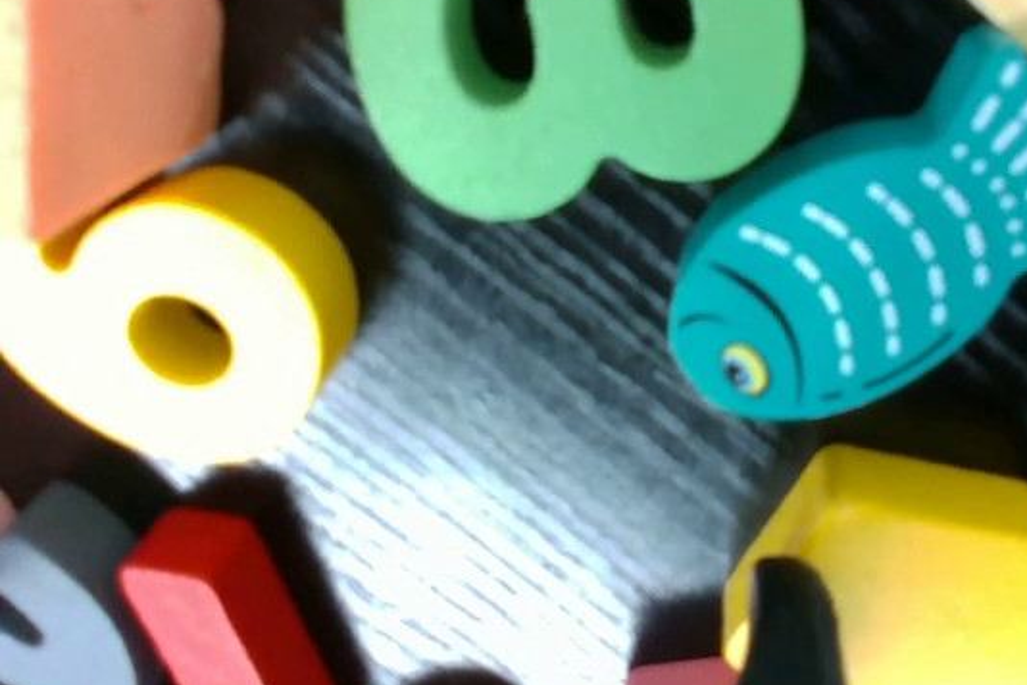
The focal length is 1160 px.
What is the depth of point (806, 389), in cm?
9.9
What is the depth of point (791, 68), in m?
0.089
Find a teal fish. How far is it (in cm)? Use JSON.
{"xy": [866, 253], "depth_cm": 9.4}
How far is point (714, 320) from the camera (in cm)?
9.8
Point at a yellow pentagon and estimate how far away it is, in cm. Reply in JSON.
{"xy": [937, 558], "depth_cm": 10.4}
